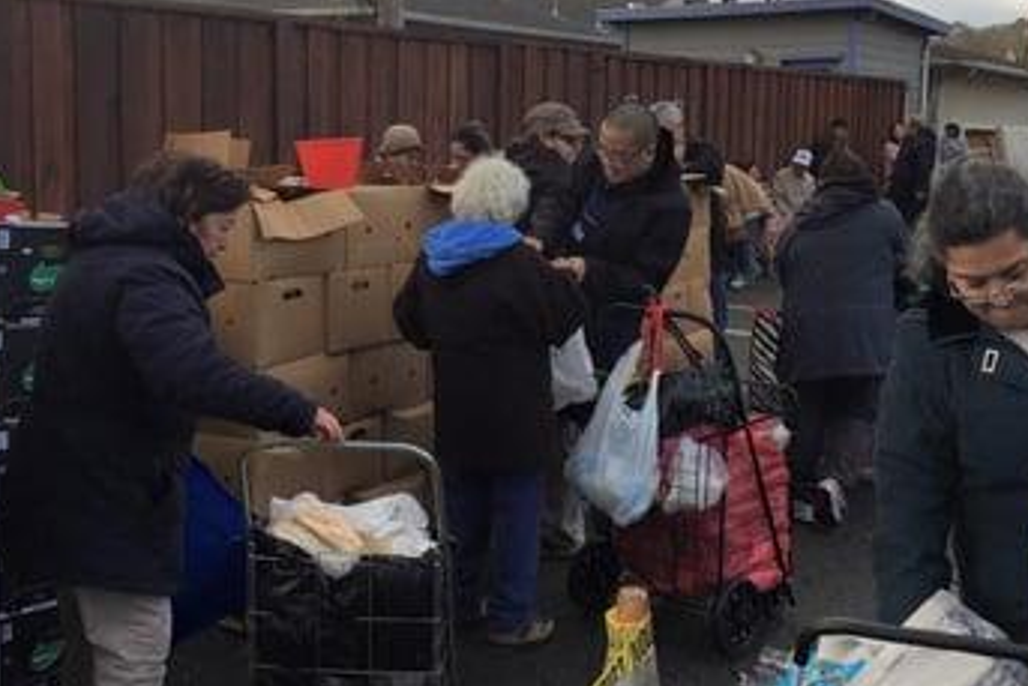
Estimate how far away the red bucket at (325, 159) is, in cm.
555.5
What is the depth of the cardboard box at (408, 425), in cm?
551.2
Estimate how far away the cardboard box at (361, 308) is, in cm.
523.0
